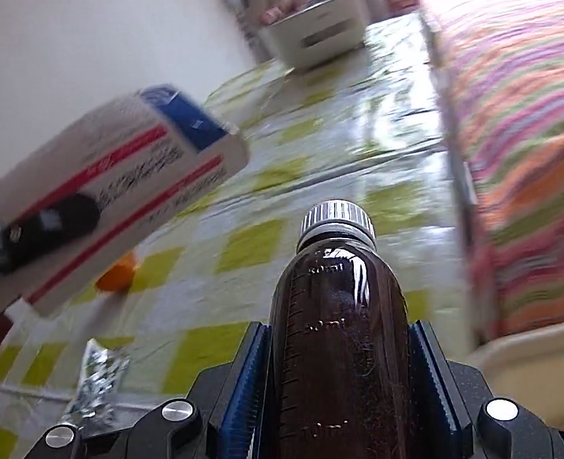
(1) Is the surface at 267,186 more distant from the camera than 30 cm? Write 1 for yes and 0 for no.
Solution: 1
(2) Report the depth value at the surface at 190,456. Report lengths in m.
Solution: Approx. 0.067 m
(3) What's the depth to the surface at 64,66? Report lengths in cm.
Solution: Approx. 85.3 cm
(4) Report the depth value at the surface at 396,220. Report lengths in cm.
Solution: Approx. 28.0 cm
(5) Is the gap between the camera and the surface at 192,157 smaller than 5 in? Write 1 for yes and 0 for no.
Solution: 0
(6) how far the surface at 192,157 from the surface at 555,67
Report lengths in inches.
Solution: Approx. 15.3 in
